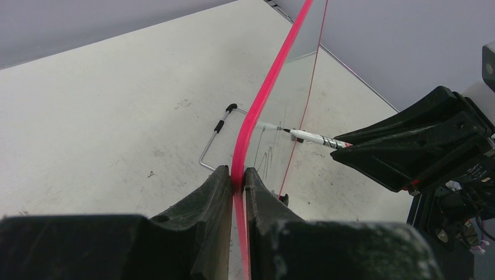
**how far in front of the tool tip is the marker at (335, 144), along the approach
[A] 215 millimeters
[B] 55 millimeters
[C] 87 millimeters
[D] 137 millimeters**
[C]

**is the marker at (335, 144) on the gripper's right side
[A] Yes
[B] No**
[A]

